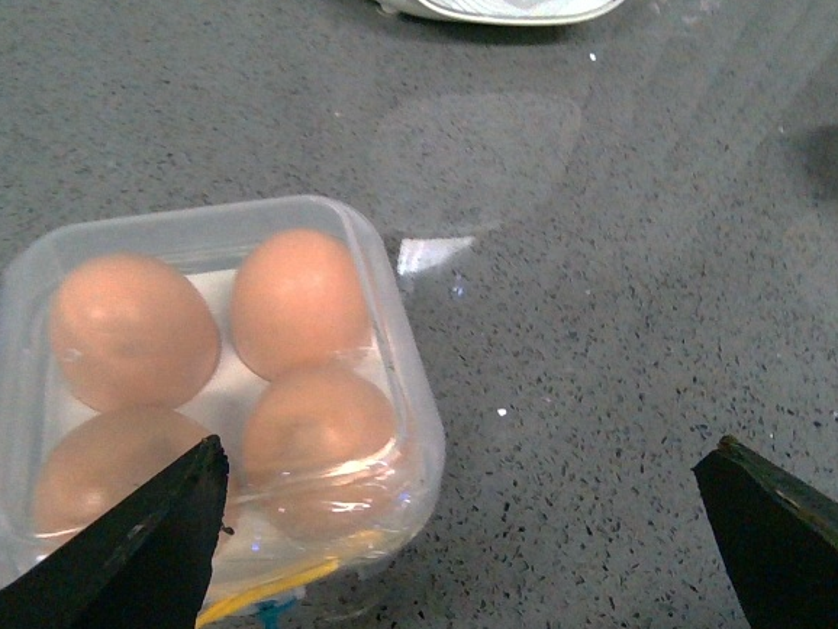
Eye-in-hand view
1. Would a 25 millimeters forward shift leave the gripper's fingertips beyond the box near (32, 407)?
Nope.
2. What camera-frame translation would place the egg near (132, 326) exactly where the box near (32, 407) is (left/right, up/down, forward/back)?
Left 30 millimeters, down 21 millimeters, forward 8 millimeters.
